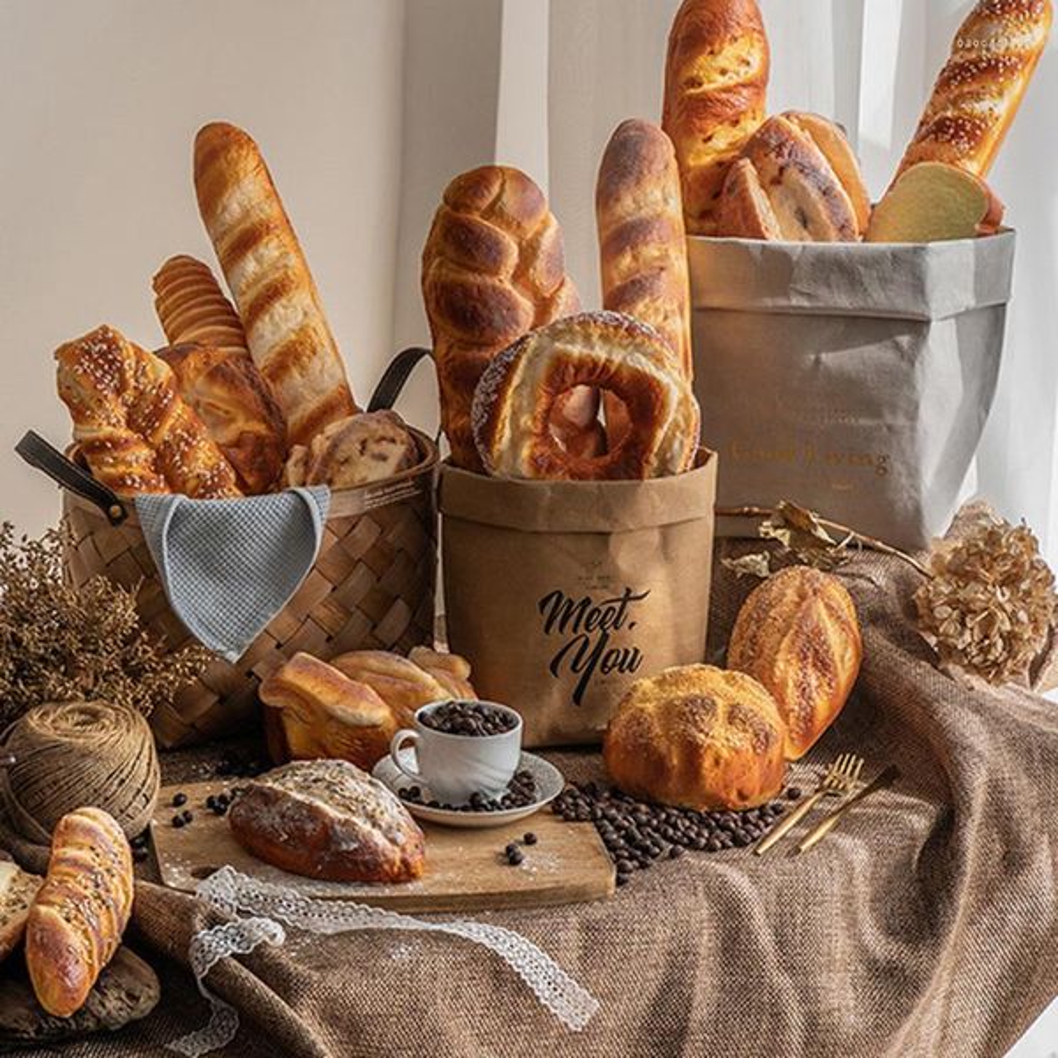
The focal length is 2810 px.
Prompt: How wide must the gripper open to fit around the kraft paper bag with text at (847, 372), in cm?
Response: 22.3

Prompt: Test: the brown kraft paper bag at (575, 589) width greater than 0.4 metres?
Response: No.

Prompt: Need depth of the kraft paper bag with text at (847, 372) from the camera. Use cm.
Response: 208.1

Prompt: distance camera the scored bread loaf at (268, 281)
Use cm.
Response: 198.1

